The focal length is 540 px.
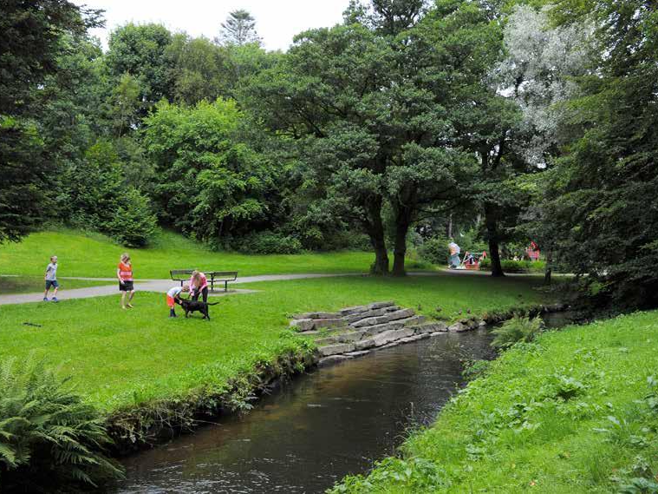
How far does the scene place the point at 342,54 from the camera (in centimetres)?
2710

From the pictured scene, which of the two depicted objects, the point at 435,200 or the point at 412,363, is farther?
the point at 435,200

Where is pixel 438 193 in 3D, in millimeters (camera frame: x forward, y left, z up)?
(28915, -5866, 2891)

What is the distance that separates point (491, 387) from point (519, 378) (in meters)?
0.56

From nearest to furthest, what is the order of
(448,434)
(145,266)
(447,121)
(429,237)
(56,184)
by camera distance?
(448,434)
(56,184)
(447,121)
(145,266)
(429,237)

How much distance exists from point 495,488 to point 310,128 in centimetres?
2637

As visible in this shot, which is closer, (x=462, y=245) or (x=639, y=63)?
(x=639, y=63)

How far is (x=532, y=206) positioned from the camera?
84.1ft

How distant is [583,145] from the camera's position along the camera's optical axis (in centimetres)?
1874

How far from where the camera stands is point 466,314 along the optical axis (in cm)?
2323

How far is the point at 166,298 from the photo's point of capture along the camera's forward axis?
61.7 ft

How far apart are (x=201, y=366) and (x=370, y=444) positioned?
4394 mm

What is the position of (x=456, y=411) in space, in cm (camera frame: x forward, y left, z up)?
(947, -224, -290)

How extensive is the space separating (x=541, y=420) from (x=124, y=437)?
6.51 m

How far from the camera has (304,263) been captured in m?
42.9

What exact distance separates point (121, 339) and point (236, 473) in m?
6.24

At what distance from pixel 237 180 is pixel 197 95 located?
1703 cm

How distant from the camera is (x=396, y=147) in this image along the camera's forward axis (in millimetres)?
28326

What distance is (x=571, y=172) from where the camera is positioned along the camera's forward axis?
64.8 ft

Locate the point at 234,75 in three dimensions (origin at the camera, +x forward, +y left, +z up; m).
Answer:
(61.12, 10.82, 19.64)

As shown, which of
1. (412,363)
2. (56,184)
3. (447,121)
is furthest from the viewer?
(447,121)

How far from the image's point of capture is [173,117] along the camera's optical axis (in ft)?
165

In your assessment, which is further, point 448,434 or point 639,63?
point 639,63
